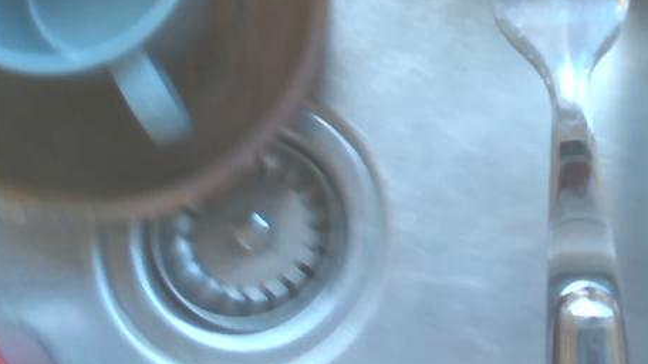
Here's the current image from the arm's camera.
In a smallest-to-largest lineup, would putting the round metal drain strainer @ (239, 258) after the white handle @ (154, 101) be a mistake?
No.
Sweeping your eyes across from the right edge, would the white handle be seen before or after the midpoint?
After.
